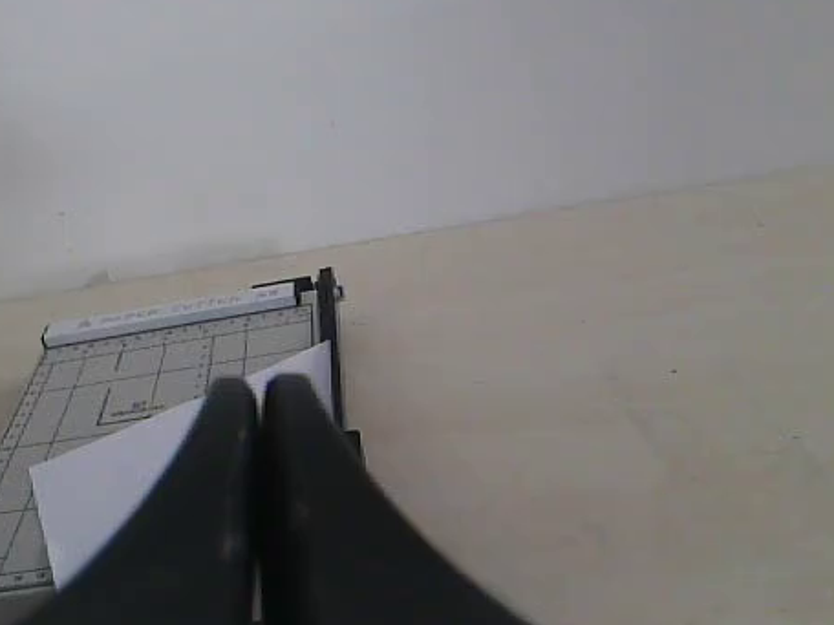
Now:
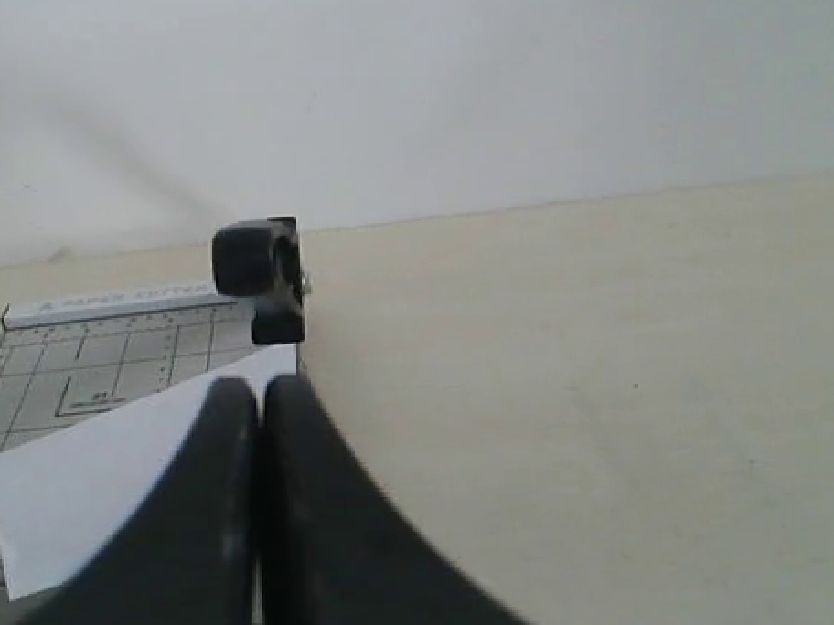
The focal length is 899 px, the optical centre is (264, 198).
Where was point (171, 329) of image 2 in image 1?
[206, 339]
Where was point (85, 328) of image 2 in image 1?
[122, 342]
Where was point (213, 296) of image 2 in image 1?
[245, 307]
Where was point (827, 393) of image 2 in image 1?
out of view
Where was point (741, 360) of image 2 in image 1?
[777, 345]
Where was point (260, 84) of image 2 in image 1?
[284, 100]
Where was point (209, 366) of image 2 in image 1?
[245, 371]
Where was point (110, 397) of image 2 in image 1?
[149, 405]
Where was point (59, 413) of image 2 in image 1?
[100, 423]
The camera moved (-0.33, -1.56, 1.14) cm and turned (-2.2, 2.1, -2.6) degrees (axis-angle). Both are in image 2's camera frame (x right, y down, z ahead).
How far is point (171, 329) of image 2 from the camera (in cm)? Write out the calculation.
Match in image 1: (206, 339)
Lens distortion: small
Corrected for the turn = (206, 339) rotated by (2.2, -2.1, 2.6) degrees = (168, 301)
Shift in y = 301 - 329 = -28 px
Pixels from centre = 301 - 198 = 103 px
Depth = (focal length * move down - pixels from centre * move ahead) / shift = (899 * (-1.56) - 103 * 1.14) / (-28) = (-1402.44 - 117.42) / (-28) = -1519.86 / (-28) = 54.3 cm
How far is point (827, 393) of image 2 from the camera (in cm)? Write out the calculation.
Match in image 1: out of view, so can't triangulate
Estimated depth ≈ 45.4 cm
